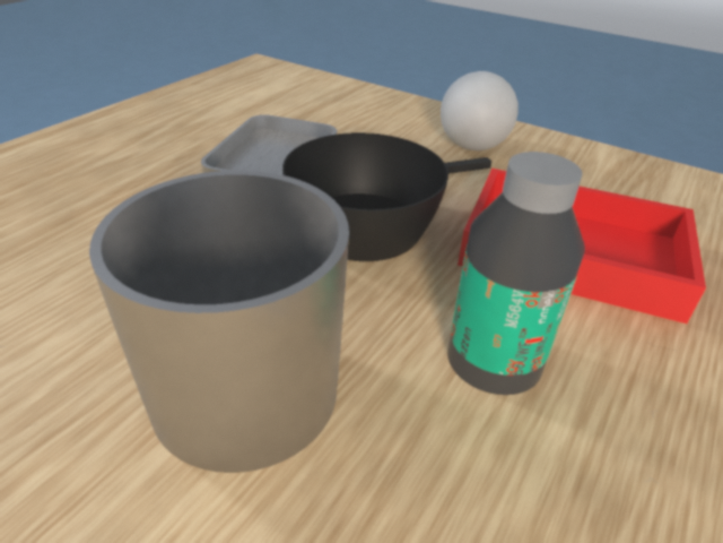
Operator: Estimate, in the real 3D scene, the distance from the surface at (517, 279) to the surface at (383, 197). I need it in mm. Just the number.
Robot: 204
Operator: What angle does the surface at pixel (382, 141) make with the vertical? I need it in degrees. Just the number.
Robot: 7
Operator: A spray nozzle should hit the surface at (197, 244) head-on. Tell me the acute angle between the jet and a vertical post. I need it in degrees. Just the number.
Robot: 88
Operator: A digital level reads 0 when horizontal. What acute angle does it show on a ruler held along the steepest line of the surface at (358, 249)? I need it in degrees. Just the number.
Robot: 69
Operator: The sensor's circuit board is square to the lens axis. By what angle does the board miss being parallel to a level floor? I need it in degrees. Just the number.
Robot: 52
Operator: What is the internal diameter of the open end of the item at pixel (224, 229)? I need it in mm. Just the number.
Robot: 90
